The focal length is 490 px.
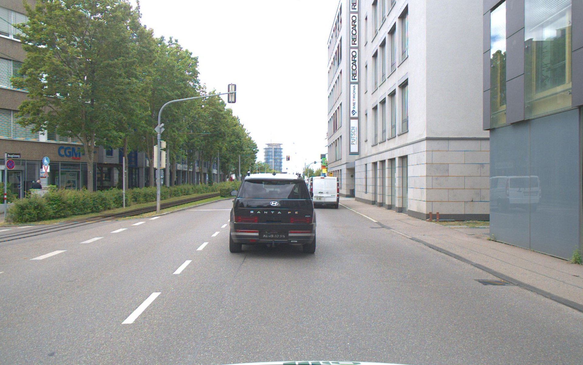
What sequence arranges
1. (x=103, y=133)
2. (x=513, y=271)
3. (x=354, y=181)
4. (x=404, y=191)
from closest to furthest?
(x=513, y=271), (x=404, y=191), (x=103, y=133), (x=354, y=181)

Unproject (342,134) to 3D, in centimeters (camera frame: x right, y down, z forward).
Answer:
(493, -455, 5266)

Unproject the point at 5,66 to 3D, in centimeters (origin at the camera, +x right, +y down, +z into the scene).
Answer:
(-2012, -742, 3394)

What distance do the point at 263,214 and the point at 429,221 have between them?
12.0 m

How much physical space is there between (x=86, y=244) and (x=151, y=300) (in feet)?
25.1

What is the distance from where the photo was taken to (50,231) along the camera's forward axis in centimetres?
1758

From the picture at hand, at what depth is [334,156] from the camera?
63314 millimetres

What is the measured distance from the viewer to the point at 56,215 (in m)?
22.5

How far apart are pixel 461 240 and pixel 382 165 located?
56.8 feet

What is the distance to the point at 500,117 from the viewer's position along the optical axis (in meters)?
13.8

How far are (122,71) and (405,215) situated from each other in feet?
63.0

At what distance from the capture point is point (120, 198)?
3153 centimetres

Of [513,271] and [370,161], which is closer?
[513,271]

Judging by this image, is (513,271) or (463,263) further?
(463,263)

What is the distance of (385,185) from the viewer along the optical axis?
3111cm

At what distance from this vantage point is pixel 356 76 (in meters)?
39.4

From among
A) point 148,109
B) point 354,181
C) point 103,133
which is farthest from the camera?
point 354,181

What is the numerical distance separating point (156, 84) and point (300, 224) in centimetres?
3380

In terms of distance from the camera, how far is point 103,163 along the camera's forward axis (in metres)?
44.7

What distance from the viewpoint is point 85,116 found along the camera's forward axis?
2804 cm

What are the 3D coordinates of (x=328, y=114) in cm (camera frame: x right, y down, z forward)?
(462, -893, 7124)

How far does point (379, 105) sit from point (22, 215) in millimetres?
20649

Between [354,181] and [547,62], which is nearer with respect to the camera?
[547,62]
